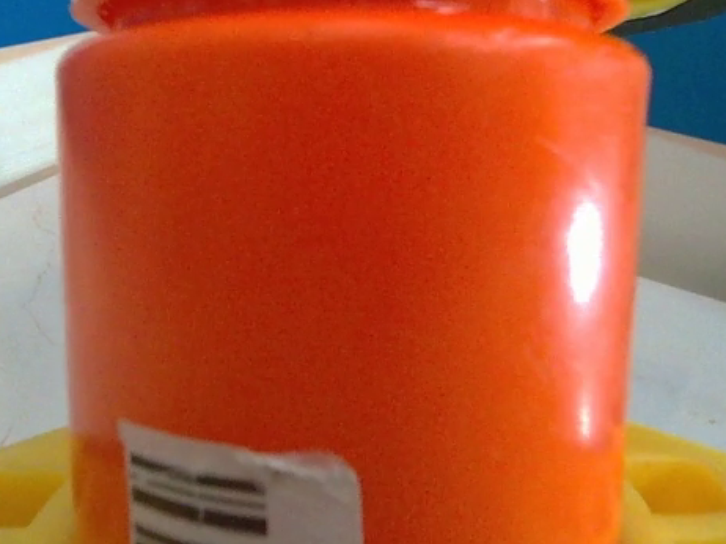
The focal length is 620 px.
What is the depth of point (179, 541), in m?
0.052
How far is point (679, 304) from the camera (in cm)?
54.2
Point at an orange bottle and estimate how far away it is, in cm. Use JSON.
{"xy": [351, 121], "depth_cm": 4.5}
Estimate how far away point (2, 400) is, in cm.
35.1
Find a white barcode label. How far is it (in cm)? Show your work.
Position in the image: (217, 511)
Opposite edges: (129, 499), (360, 499)
Size in pixels = 360 - 129 = 231 px
Physical size ≈ 2.0 cm
Distance = focal length × physical size / size in pixels = 620 × 2.0 / 231 = 5.4 cm
